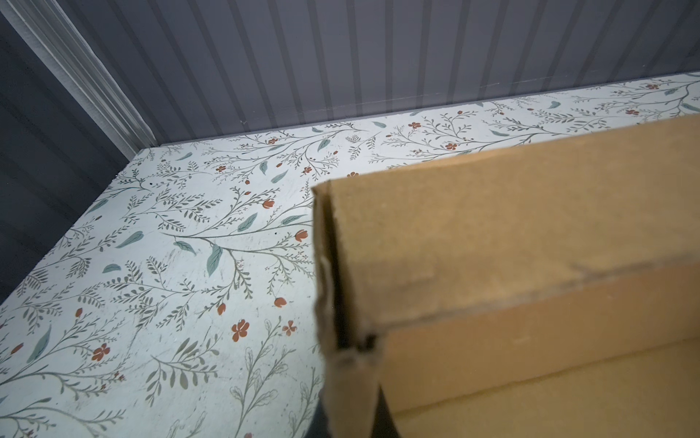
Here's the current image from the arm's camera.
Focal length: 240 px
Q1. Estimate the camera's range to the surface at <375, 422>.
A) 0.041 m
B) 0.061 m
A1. B

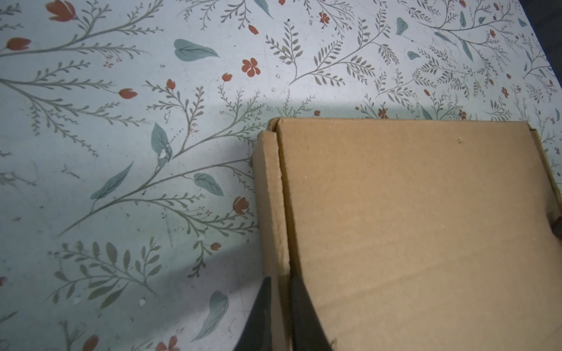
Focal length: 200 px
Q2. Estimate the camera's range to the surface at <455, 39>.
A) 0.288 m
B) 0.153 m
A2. A

